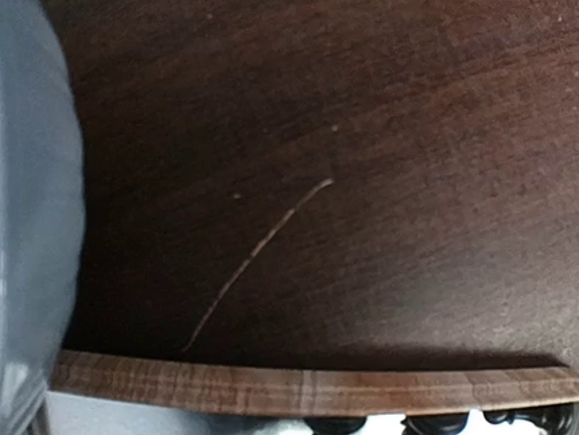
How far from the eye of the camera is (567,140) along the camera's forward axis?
0.104 m

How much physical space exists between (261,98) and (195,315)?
2.11 inches

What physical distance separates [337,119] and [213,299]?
5.1 cm

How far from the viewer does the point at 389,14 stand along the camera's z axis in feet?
0.330

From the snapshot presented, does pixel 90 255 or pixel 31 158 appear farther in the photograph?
pixel 90 255

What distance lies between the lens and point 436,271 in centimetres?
10.6

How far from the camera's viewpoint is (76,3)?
9.9 cm

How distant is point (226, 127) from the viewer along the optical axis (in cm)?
10.3

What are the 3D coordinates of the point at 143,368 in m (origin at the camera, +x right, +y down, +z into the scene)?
(-0.035, 0.036, 0.100)

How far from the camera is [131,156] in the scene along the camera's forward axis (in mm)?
103

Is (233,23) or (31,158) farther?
(233,23)

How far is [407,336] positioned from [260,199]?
0.049 m

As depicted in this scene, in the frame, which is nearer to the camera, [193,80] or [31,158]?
[31,158]

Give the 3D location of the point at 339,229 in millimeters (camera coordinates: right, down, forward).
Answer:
(12, 3, 105)

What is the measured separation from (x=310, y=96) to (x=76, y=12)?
0.209 feet

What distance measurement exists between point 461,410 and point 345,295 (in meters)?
0.039

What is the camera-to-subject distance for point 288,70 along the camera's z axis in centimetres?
10.2

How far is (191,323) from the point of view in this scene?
0.107 meters

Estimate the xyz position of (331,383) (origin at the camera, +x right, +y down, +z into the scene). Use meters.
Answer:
(0.010, 0.038, 0.101)

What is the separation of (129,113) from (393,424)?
0.103 metres

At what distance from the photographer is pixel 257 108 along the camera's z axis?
0.336 ft
